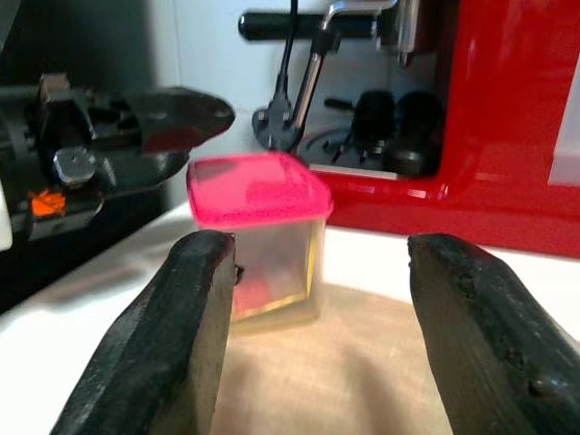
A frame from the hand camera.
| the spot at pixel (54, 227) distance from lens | 17 cm. |
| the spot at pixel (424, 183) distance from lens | 31 cm. |
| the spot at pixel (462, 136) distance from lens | 28 cm. |
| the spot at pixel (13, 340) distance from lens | 20 cm. |
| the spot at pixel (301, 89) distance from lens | 33 cm. |
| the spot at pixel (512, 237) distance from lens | 30 cm. |
